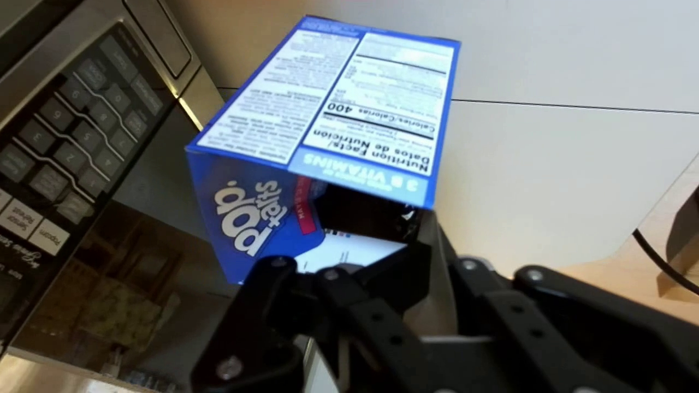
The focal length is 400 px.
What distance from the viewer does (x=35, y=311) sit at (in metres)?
0.228

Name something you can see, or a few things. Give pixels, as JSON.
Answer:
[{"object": "carton", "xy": [376, 93]}]

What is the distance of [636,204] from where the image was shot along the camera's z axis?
378mm

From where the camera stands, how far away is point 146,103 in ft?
0.950

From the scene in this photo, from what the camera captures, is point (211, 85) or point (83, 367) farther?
point (211, 85)

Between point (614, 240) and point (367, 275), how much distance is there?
0.417 meters

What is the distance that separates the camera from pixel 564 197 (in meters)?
0.392

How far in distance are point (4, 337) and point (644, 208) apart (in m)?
0.495

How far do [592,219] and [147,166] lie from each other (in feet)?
1.363

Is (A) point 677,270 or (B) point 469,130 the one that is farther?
(A) point 677,270

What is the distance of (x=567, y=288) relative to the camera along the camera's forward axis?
0.371ft

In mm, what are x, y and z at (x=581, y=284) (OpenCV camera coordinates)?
(66, 25, 116)

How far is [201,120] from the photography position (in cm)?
35.3

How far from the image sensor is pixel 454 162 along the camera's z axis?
388mm

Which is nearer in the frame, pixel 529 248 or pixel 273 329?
pixel 273 329

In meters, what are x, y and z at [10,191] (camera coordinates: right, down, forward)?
(-0.177, -0.004, 0.208)

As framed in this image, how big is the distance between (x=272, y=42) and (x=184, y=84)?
0.079 m

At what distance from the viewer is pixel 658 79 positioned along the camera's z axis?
0.894 ft
